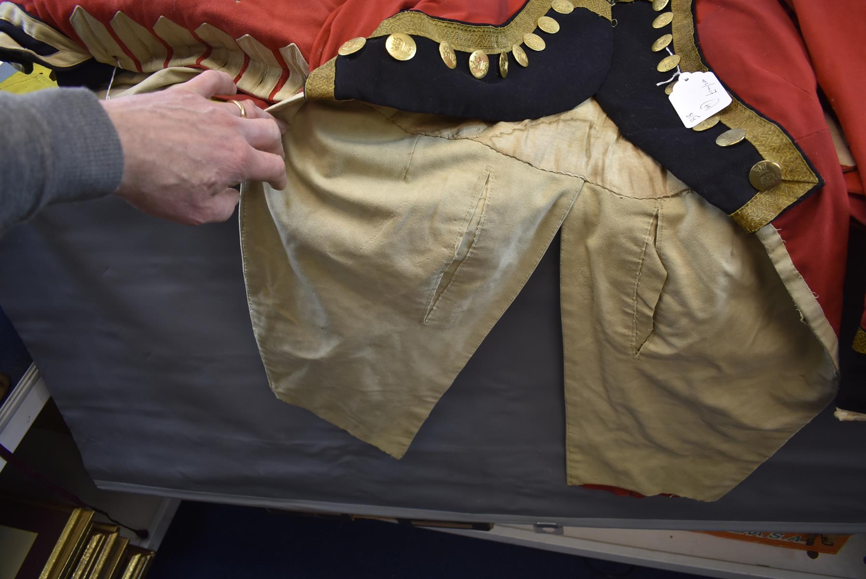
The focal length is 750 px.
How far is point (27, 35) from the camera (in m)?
0.564
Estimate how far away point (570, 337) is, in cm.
56.8
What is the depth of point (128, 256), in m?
0.645
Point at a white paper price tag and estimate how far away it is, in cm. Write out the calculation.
Position in the image: (698, 97)
Endpoints: (673, 104), (724, 88)
Apparent size = sqrt((724 - 673)^2 + (104 - 88)^2) = 53 px
Actual size ≈ 3.7 cm
Distance = focal length * actual size / apparent size = 750 * 3.7 / 53 = 52.4 cm
